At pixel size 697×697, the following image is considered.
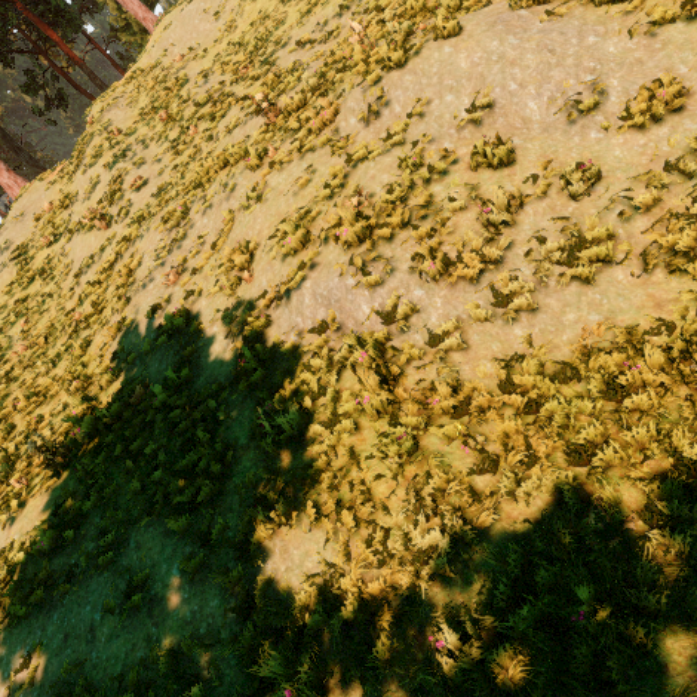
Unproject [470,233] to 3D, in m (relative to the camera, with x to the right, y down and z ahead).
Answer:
(1.72, -1.66, 6.86)

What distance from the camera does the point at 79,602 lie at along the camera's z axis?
21.0 ft

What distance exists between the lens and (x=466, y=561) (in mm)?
4804

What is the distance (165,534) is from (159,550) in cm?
21

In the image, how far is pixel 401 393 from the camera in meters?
6.13

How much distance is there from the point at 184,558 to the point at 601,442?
503 centimetres

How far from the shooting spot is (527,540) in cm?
474

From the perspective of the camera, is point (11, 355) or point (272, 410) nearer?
point (272, 410)

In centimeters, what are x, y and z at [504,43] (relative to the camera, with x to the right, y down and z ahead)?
(259, -511, 792)

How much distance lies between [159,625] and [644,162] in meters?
8.41

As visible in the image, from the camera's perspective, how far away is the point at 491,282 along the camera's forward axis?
6416 millimetres

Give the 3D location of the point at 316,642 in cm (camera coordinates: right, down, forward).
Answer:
(-34, 297, 492)

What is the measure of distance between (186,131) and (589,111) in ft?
41.1

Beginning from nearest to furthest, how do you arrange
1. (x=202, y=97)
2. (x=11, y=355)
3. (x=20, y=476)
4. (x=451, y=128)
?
1. (x=451, y=128)
2. (x=20, y=476)
3. (x=11, y=355)
4. (x=202, y=97)

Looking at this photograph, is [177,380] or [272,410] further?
[177,380]

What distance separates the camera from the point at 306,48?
14.3m

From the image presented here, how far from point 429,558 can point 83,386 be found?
27.9 feet

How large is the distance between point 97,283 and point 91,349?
8.80ft

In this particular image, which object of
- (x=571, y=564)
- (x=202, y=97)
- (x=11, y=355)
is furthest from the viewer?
(x=202, y=97)

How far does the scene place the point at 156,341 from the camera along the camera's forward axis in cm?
932

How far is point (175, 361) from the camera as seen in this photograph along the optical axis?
8.87 m

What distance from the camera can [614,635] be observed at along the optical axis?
4.02 m
